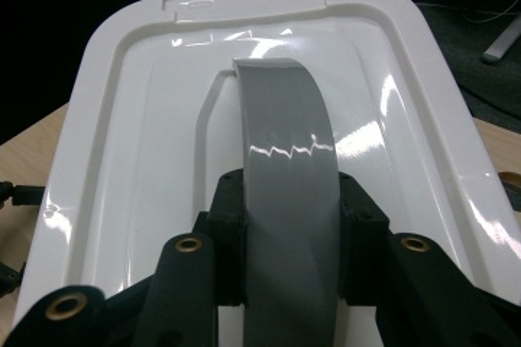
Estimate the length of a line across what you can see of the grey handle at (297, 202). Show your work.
Actual size ~ 2.3 cm
Endpoints: (247, 204), (340, 201)
Size in pixels = sqrt((340 - 247)**2 + (204 - 201)**2) = 93 px
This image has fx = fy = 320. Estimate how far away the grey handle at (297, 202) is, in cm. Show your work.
Depth = focal length * actual size / size in pixels = 320 * 2.3 / 93 = 7.9 cm
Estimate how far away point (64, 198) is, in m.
0.122
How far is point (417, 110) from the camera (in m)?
0.141
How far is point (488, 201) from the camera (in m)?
0.105
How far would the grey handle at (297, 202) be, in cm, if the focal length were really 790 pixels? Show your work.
Depth = focal length * actual size / size in pixels = 790 * 2.3 / 93 = 19.5 cm
